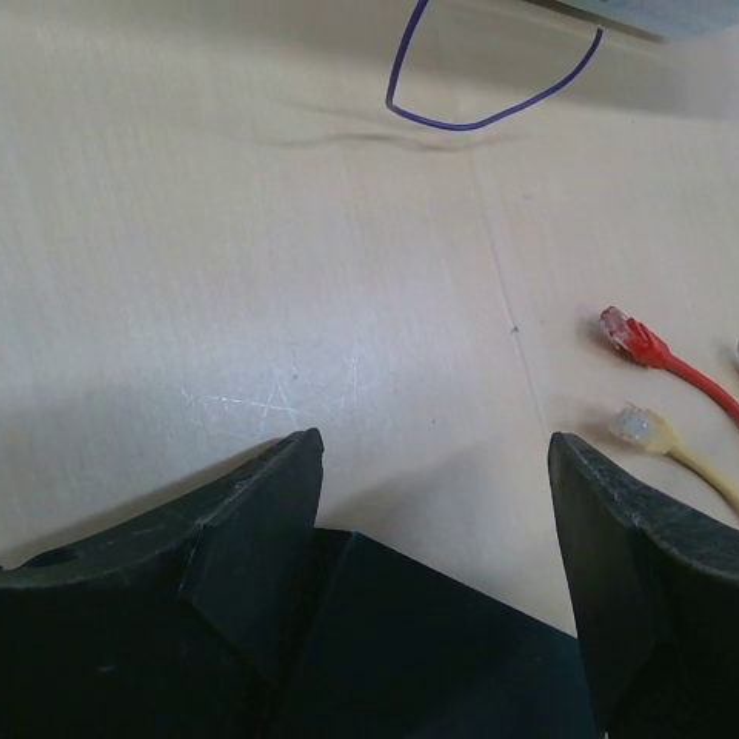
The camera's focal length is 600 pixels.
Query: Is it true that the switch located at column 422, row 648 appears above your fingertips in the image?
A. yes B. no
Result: B
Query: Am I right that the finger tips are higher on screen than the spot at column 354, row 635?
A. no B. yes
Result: B
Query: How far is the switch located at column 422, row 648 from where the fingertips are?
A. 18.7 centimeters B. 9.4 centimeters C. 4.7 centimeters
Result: C
